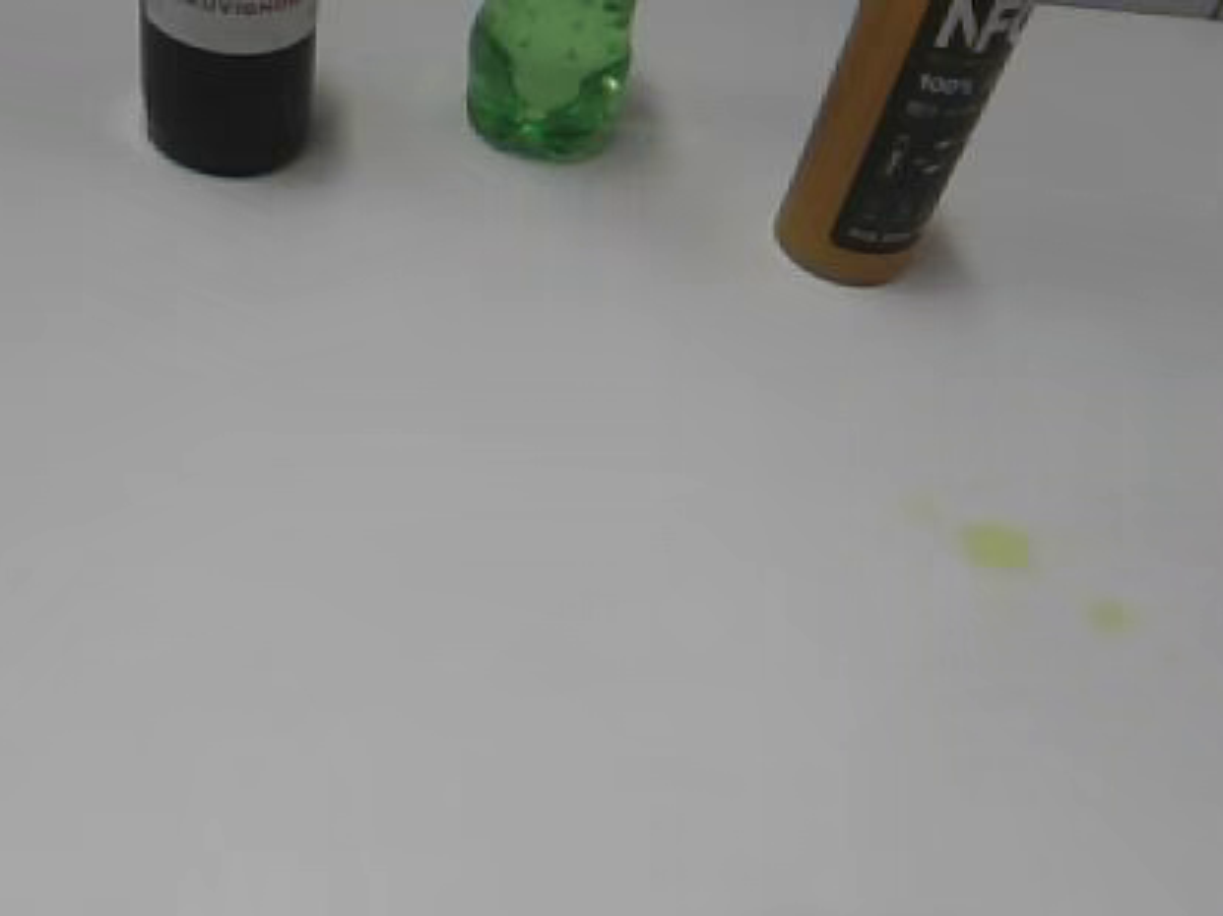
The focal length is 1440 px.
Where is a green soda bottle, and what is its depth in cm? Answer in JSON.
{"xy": [550, 60], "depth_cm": 49.5}
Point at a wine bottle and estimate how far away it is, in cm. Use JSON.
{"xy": [228, 66], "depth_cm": 46.9}
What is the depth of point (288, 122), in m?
0.496
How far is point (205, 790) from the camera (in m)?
0.360
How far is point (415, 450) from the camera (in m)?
0.436
